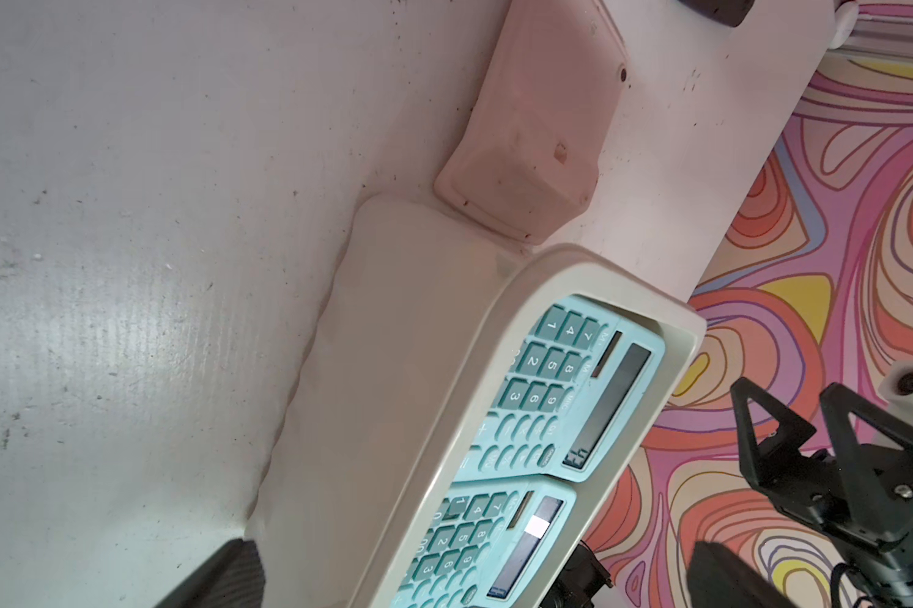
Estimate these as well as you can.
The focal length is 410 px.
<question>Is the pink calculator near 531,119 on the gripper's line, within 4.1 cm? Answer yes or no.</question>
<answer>no</answer>
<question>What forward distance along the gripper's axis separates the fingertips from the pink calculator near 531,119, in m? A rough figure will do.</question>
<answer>about 0.21 m</answer>
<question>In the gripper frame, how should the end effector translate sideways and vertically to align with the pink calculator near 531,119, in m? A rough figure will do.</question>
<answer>right 0.02 m, up 0.08 m</answer>
